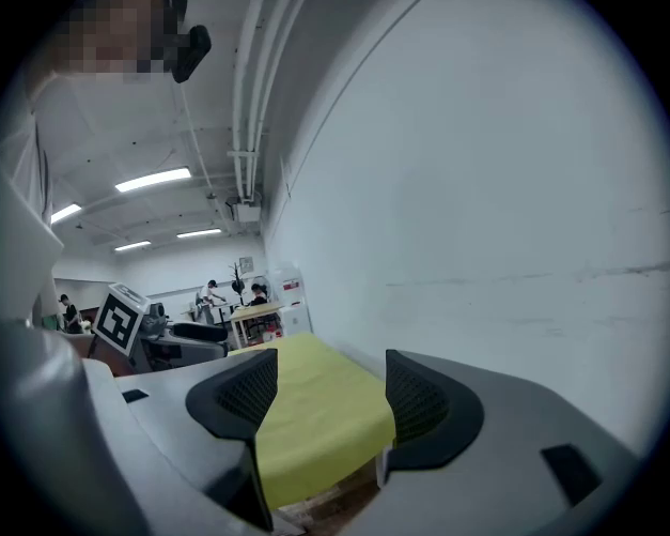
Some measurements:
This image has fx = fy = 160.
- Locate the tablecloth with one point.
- (x=313, y=412)
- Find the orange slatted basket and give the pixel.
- no orange slatted basket in this image
